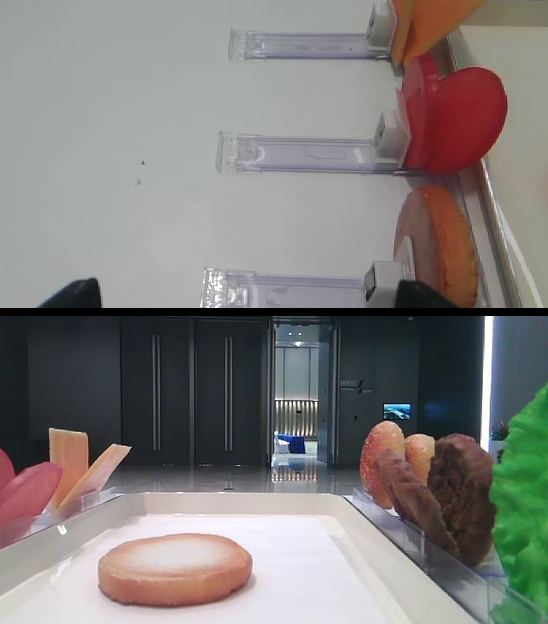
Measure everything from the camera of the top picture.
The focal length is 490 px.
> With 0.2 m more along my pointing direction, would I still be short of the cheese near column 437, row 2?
Yes
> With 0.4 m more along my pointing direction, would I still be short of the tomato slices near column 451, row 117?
No
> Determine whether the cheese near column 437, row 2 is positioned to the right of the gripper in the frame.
Yes
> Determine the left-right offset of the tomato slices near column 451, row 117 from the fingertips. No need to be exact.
Right 15 cm
